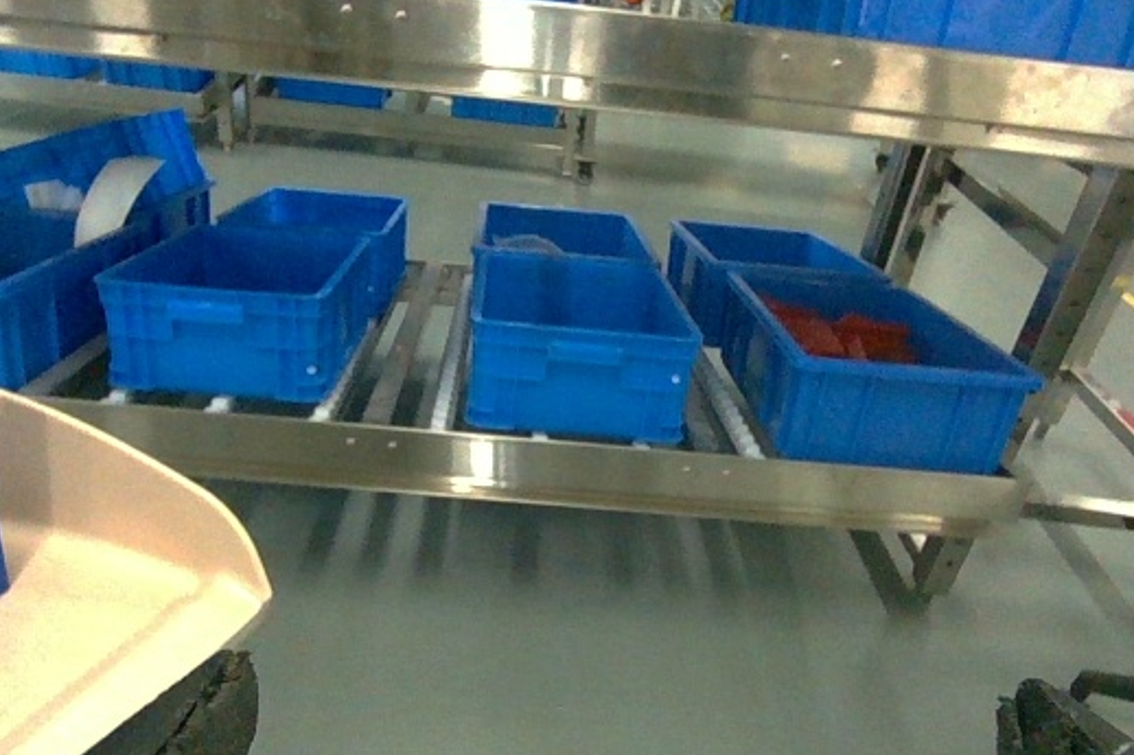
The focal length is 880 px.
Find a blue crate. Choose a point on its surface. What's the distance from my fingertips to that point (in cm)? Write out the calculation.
Where the fingertips would meet: at (605, 631), depth ≈ 10.1 cm
Blue crate: at (940, 414), depth ≈ 125.8 cm
Ahead = object depth - fingertip depth = 125.8 - 10.1 = 115.7 cm
Right of the fingertips ≈ 58.6 cm
Down from the fingertips ≈ -5.1 cm
Straight-line distance = √(ahead² + right² + down²) = √(115.7² + 58.6² + (-5.1)²) = 129.8 cm
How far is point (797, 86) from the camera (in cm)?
97.3
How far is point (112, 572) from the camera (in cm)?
29.2
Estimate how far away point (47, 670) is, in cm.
25.3
